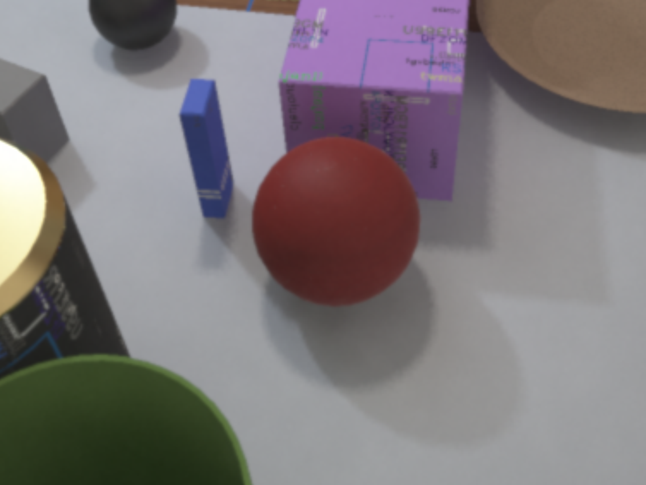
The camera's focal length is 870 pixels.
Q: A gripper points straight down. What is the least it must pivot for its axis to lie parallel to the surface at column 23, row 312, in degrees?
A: 0
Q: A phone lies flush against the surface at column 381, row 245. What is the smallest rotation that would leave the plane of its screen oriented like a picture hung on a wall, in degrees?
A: 26
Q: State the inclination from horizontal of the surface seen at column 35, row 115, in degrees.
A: 90
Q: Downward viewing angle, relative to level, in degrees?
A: 52
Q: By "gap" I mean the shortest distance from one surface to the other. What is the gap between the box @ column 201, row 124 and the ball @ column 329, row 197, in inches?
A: 0.9
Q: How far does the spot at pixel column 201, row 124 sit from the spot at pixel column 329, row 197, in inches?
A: 2.5
